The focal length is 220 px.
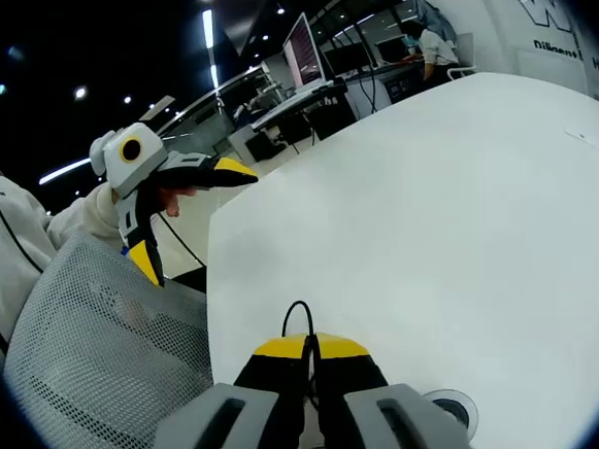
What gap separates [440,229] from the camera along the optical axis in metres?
0.16

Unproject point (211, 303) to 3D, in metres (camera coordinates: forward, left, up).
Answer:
(0.229, 0.103, -0.091)

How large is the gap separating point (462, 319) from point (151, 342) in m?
0.27

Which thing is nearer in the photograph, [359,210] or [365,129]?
[359,210]

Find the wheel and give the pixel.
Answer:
(445, 405)

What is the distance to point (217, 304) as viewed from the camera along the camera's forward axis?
22.4 centimetres

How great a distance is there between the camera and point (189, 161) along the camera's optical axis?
0.22 m

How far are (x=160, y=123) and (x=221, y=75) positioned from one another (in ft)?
6.04

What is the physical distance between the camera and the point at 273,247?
25.3cm

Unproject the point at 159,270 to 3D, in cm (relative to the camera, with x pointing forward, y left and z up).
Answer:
(15.7, 12.0, -3.8)

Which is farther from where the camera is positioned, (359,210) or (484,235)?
(359,210)

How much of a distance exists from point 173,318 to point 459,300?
27.5 centimetres

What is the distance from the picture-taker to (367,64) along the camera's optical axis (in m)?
2.08

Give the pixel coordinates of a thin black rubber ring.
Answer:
[298, 315]

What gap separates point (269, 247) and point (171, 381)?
19.0 centimetres

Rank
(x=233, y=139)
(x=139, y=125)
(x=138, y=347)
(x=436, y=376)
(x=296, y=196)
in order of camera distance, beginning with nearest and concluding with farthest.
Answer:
(x=436, y=376), (x=138, y=347), (x=139, y=125), (x=296, y=196), (x=233, y=139)

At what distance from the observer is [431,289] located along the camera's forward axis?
12.5 centimetres

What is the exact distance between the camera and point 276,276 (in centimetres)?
21.3

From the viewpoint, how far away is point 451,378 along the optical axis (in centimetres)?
7.5
